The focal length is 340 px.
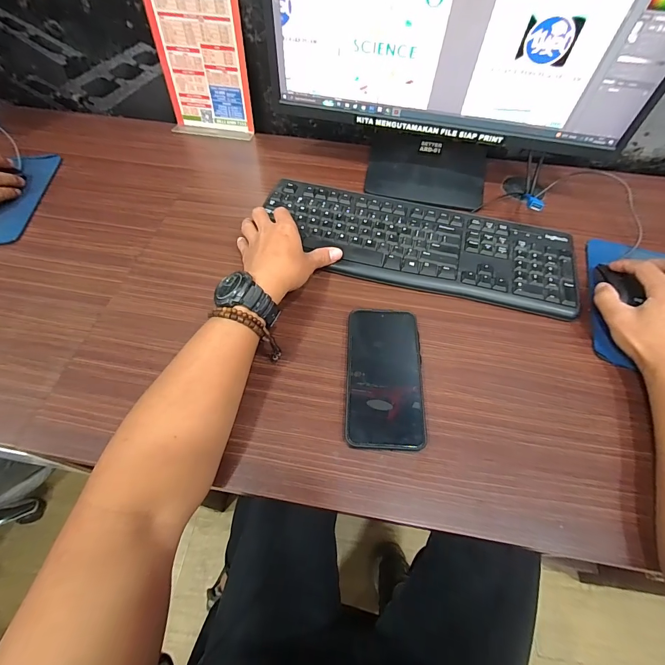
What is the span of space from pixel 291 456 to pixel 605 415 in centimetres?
33.3

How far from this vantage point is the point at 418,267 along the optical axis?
438 millimetres

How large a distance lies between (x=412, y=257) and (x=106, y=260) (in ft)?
1.358

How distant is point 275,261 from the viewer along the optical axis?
359mm

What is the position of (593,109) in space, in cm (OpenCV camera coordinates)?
(33.7, -28.7, 43.5)

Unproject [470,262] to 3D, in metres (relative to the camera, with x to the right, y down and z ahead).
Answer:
(0.181, -0.091, 0.443)

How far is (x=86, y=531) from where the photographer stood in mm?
235

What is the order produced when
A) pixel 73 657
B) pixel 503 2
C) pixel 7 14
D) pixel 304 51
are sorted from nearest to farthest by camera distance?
pixel 73 657, pixel 503 2, pixel 304 51, pixel 7 14

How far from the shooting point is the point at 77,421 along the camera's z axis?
0.350 m

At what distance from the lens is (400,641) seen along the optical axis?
0.447 m

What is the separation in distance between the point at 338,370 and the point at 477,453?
0.165 metres

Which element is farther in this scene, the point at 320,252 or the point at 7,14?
the point at 7,14

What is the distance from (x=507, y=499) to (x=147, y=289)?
0.469 m

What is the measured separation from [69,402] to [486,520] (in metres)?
0.434

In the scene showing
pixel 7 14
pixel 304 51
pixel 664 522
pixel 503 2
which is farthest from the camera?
pixel 7 14

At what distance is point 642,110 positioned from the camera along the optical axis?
42.3 cm

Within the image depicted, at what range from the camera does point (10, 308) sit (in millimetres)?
404

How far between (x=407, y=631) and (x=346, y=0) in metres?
0.807

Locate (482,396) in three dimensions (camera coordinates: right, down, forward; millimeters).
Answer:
(163, 70, 369)

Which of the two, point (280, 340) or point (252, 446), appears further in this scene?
point (280, 340)

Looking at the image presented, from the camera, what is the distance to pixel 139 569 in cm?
23.2

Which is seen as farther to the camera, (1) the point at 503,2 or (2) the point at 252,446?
(1) the point at 503,2

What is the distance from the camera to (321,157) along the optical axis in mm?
617
